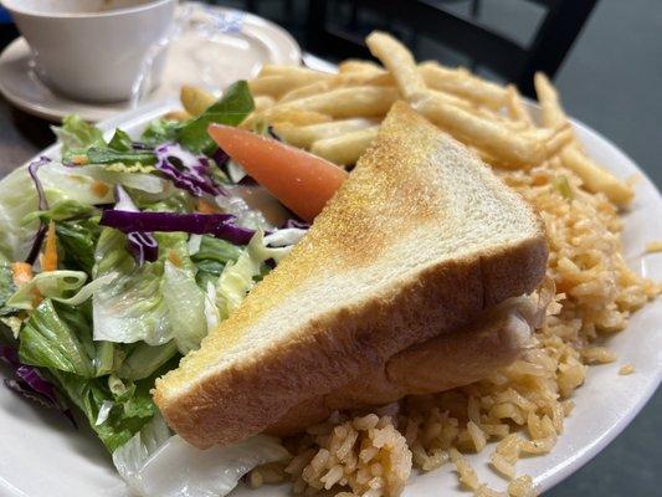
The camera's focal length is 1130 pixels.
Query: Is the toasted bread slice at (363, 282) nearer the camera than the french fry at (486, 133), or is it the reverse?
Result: toasted bread slice
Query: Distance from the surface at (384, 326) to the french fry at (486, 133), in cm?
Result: 10.2
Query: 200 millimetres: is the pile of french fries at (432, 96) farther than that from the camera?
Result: yes
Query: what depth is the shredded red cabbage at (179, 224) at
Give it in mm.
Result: 331
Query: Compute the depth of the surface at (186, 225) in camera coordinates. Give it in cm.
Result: 33.2
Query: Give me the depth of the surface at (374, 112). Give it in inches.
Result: 15.0
